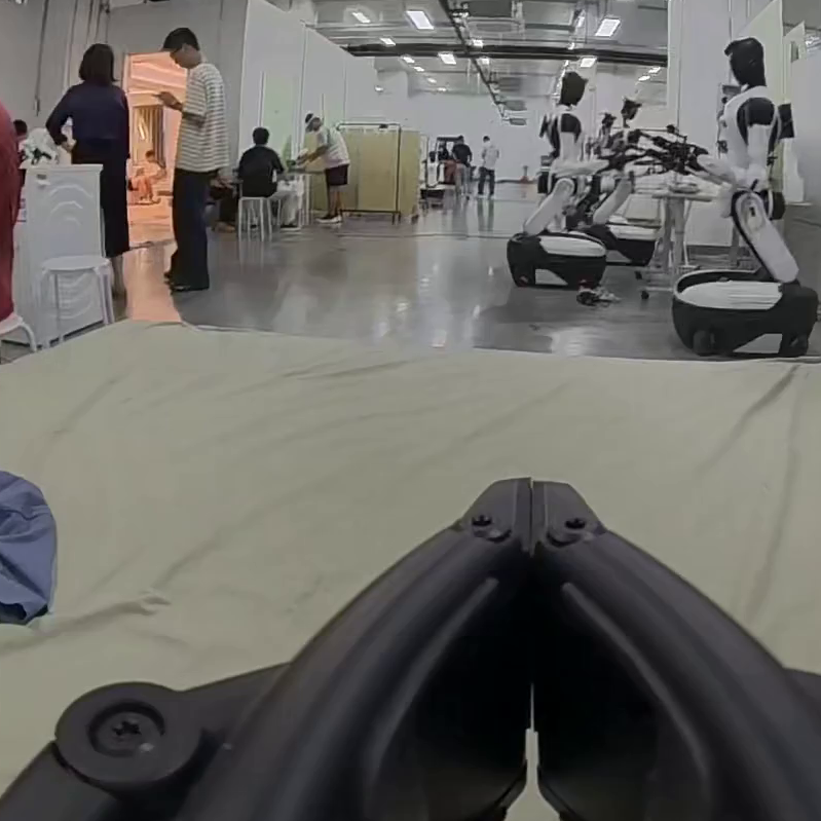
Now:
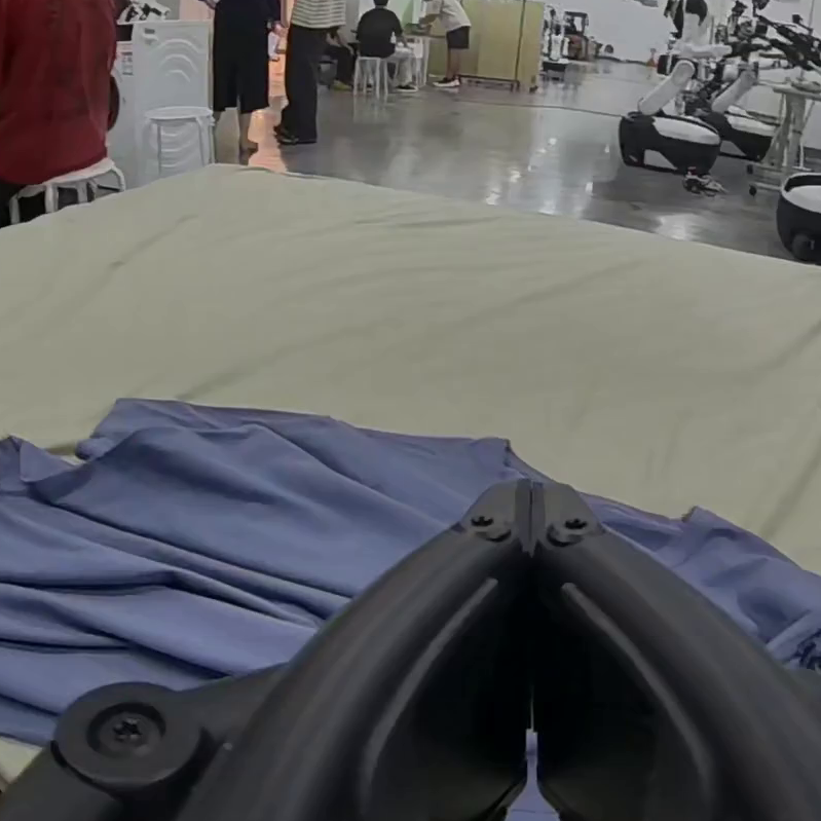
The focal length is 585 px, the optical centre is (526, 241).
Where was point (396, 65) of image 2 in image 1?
[278, 203]
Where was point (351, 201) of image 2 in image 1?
[276, 354]
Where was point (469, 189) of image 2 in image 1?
[359, 326]
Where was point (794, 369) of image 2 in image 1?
[734, 459]
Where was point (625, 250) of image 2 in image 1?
[552, 374]
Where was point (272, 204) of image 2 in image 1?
[198, 361]
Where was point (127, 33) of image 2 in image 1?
[22, 178]
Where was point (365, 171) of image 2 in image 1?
[256, 313]
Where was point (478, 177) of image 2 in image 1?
[367, 312]
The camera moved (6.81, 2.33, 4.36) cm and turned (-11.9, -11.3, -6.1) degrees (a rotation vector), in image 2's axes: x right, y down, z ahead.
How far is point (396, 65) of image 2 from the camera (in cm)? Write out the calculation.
Same point in image 1: (278, 203)
Lens distortion: too large to triangulate
Estimated depth ≈ 703.5 cm
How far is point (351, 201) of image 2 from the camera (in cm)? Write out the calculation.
Same point in image 1: (276, 354)
Lens distortion: too large to triangulate
Estimated depth ≈ 113.9 cm
